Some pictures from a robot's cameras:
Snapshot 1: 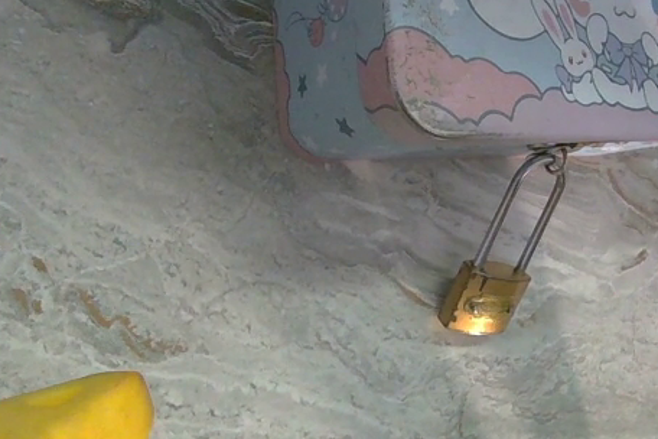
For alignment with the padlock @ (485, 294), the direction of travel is right.
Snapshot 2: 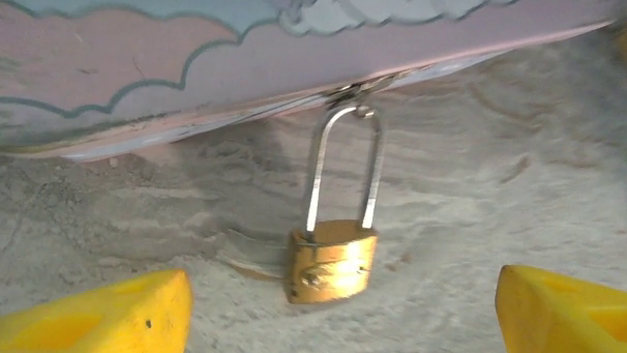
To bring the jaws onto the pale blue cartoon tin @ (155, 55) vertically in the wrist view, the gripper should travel 6 centimetres up.
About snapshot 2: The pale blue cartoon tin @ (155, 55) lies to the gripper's left.
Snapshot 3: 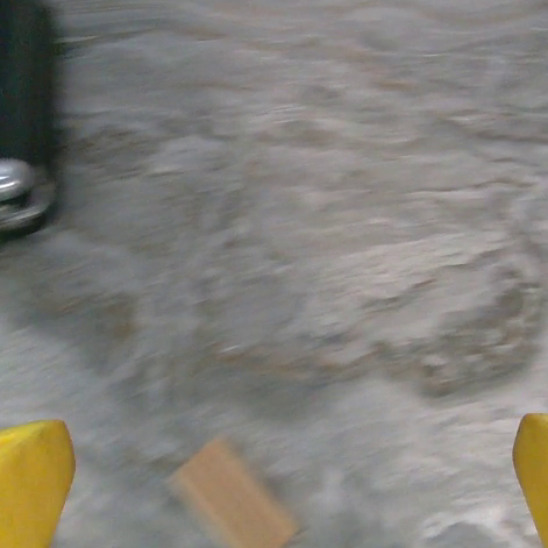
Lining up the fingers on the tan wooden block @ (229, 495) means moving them 3 centimetres left and 12 centimetres down.
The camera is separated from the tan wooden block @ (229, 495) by 22 centimetres.
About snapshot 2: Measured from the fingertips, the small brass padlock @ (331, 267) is 4 centimetres away.
